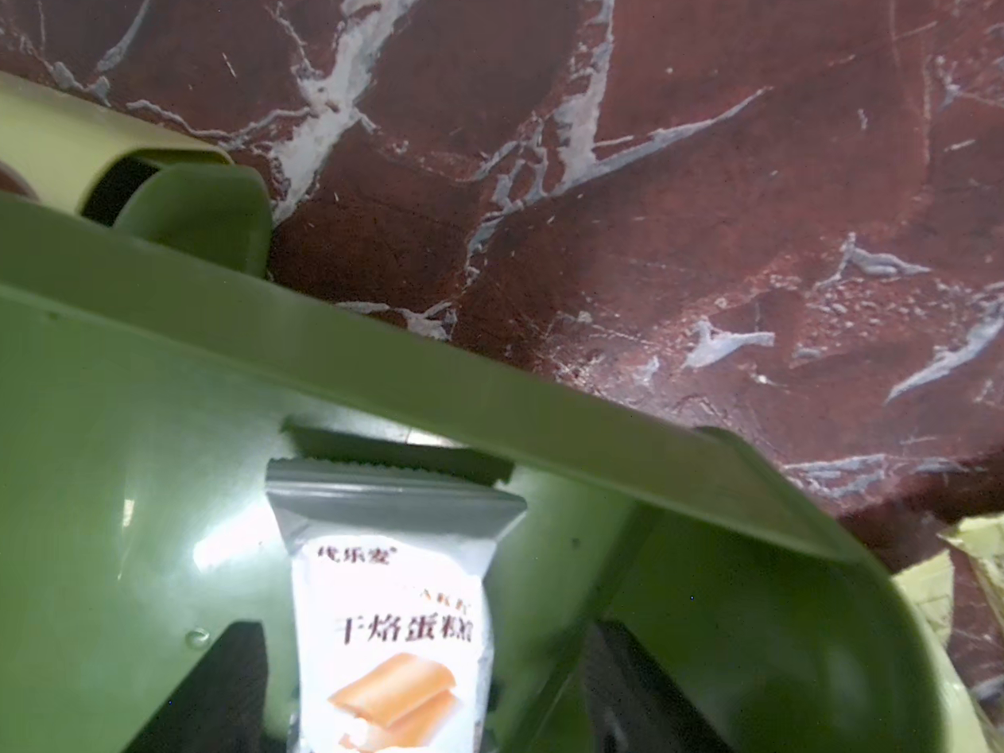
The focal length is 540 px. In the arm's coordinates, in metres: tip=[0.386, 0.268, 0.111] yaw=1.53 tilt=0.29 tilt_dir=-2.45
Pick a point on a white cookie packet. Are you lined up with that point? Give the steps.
White cookie packet: pixel (390, 537)
Going straight down, the gripper lands at: (448, 560)
Offset right in the picture ≈ -0.013 m
Offset up in the picture ≈ 0.004 m
Picture right, in the arm's axes = (cos(yaw), sin(yaw)) = (cos(1.53), sin(1.53)) = (0.041, 0.999)
Picture up, in the arm's axes = (-sin(yaw), cos(yaw)) = (-0.999, 0.041)
Move = offset right * picture right + offset up * picture up = -0.013 * (0.041, 0.999) + 0.004 * (-0.999, 0.041) = (-0.005, -0.013) m
Goal = tip + move = (0.386, 0.268) + (-0.005, -0.013) = (0.381, 0.255) m
Length of the move = sqrt((-0.005)^2 + (-0.013)^2) = 0.014 m
Lined up (within 0.02 m)? 0.014 < 0.02, so yes
